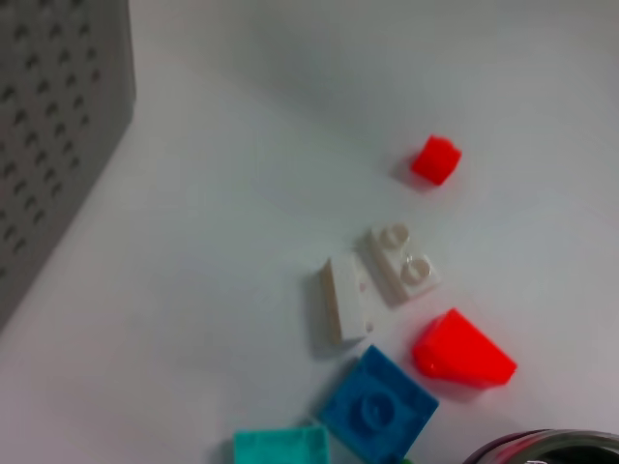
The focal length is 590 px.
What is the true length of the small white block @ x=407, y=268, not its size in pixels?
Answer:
Probably 1.2 in.
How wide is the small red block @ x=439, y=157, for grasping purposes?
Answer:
Around 0.6 in across.
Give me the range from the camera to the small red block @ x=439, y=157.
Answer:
Approximately 9.7 in.
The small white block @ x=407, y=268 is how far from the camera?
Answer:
Around 9.3 in.
